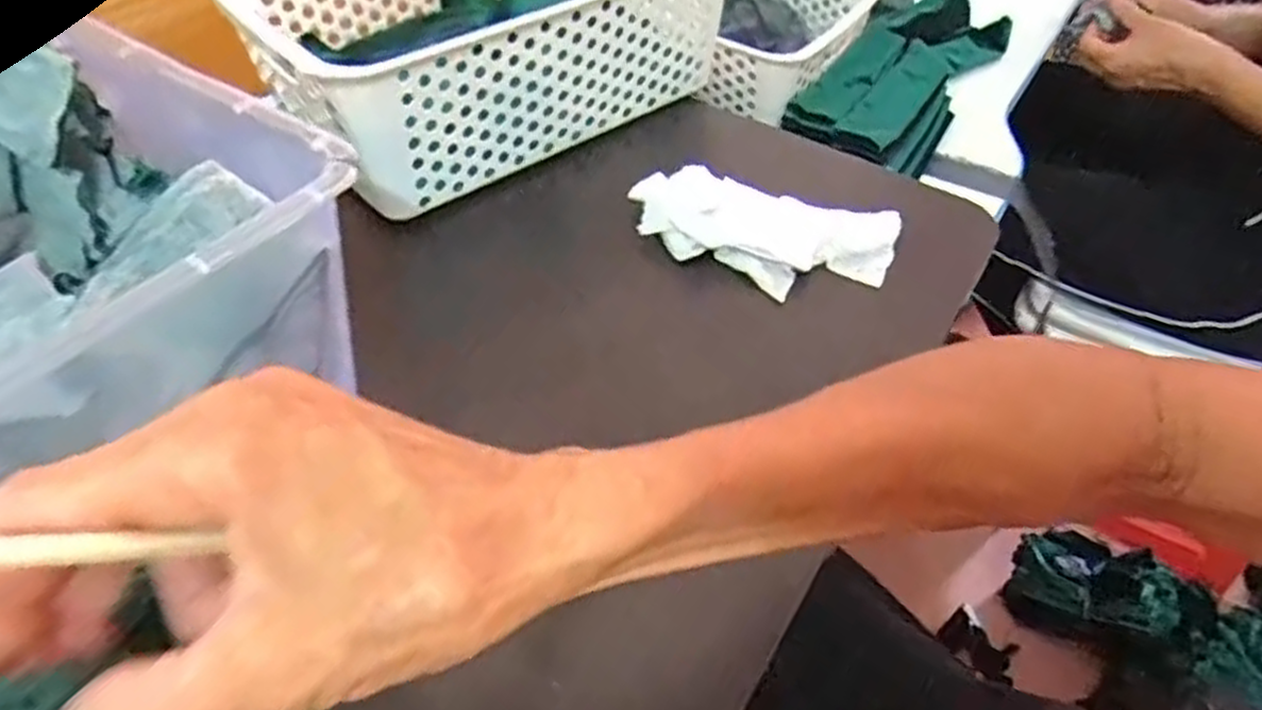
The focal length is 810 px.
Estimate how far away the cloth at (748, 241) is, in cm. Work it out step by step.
Edges: (627, 196), (893, 259)
Real size ~ 16.6 cm
Size in pixels = sqrt((893 - 627)**2 + (259 - 196)**2) = 273 px
Depth = focal length * real size / size in pixels = 810 * 16.6 / 273 = 49.3 cm
